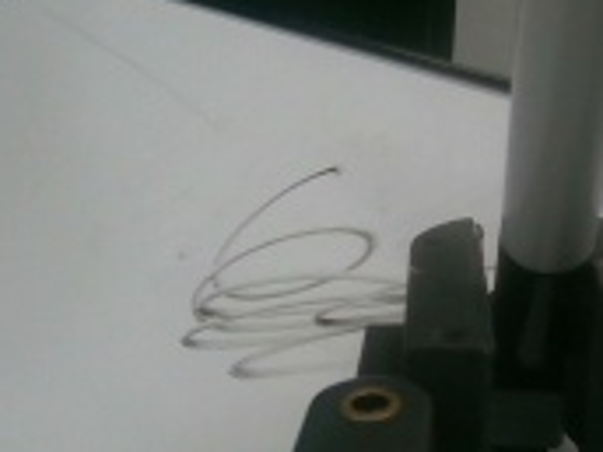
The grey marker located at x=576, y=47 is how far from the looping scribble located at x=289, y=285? 9 cm.
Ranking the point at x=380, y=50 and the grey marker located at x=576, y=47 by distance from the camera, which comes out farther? The point at x=380, y=50.
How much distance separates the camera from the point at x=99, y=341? 16 cm.
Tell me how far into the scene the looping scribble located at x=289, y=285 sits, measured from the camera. 15 cm.
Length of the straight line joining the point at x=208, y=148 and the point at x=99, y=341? 5 cm.
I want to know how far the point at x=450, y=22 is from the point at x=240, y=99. 149 cm.
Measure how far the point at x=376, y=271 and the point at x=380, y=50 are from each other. 5 cm.
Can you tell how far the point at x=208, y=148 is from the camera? 17 cm.
